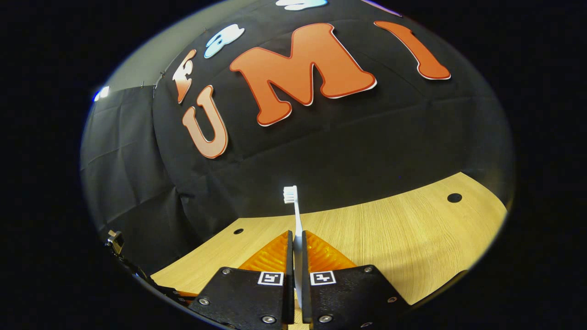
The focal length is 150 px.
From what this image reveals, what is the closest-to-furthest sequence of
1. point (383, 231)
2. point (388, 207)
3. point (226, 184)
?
1. point (383, 231)
2. point (388, 207)
3. point (226, 184)

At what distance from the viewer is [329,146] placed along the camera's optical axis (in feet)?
1.397

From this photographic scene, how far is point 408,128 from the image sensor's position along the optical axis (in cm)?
31.2

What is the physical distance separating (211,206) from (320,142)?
75.5 centimetres

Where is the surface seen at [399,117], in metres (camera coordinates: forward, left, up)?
(0.307, -0.290, 0.161)

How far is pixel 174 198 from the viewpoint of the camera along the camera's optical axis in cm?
67.2

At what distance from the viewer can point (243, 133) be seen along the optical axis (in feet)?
1.619

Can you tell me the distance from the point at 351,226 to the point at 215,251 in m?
0.556

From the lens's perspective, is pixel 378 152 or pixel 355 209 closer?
pixel 378 152

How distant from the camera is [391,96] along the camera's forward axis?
284 millimetres

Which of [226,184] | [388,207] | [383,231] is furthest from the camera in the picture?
[226,184]

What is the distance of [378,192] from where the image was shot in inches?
18.05

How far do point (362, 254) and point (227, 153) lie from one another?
616mm

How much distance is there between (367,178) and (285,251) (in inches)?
16.73

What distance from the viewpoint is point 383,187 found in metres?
0.443

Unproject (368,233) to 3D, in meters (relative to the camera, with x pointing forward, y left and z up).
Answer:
(0.349, -0.212, -0.210)

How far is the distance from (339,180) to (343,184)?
0.024m

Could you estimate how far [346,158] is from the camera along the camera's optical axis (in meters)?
0.431

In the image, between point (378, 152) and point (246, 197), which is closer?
point (378, 152)

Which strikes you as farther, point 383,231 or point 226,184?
point 226,184

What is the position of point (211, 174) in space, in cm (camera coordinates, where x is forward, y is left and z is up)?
(65.2, 41.5, -3.0)

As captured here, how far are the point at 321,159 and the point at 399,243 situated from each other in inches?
14.27

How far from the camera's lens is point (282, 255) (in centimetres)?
9.2
